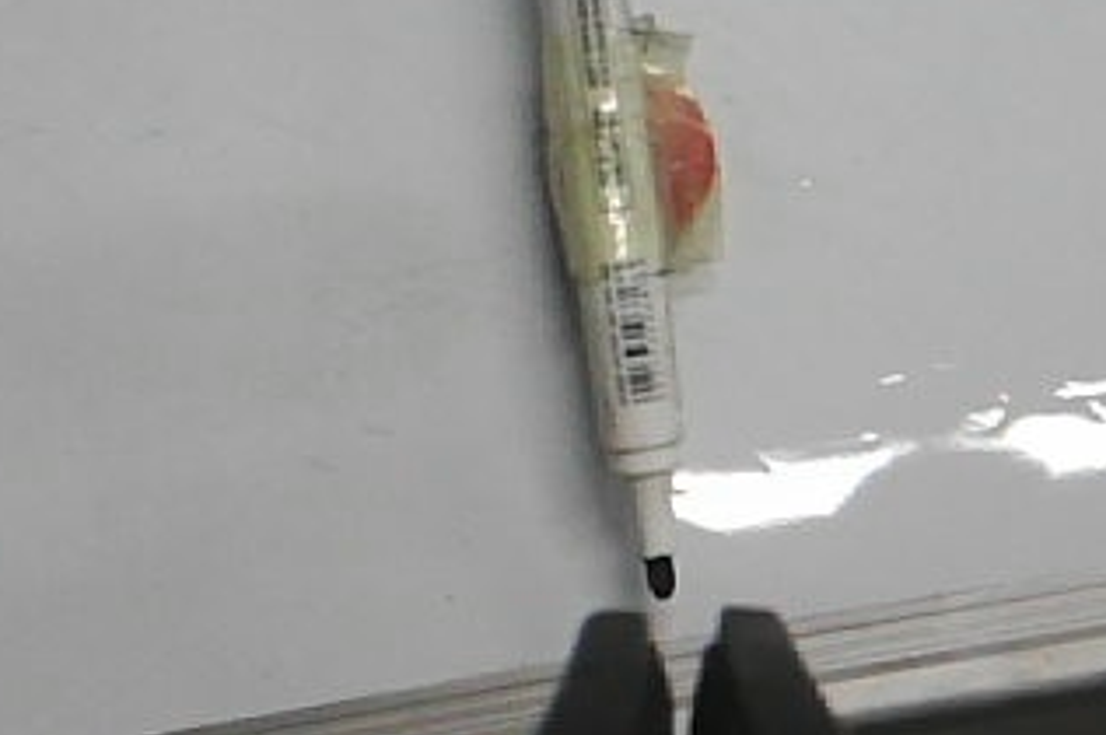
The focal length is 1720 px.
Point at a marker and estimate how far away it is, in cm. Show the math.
Pixel: (593, 78)
Endpoints: (551, 195), (655, 180)
Size in the image = √((655 − 551)² + (195 − 180)²) = 105 px
Physical size ≈ 1.8 cm
Depth = focal length × physical size ÷ size in the image = 1720 × 1.8 ÷ 105 = 29.5 cm
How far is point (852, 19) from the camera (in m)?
0.31
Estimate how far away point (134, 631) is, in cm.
29.6
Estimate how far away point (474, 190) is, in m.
0.31
